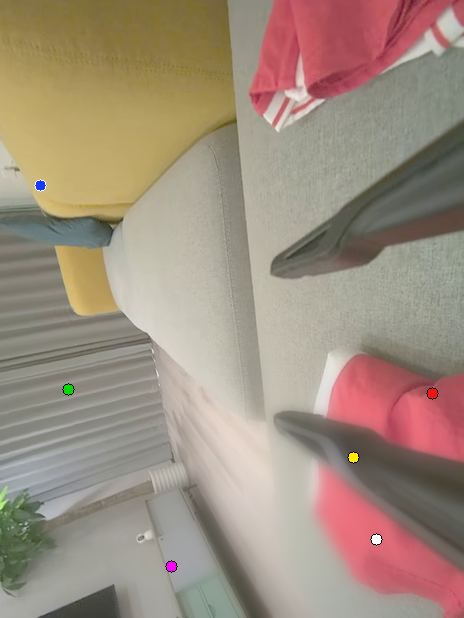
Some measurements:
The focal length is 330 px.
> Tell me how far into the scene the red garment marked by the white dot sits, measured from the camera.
20.1 centimeters.
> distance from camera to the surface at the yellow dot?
Its depth is about 7.1 centimeters.
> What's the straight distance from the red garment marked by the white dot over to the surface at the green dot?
Approximately 389.1 centimeters.
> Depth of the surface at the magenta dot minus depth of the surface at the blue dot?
It's 103.8 centimeters deeper.
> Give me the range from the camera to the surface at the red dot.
Estimated at 17.2 centimeters.
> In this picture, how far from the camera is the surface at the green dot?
Somewhere near 355.9 centimeters.
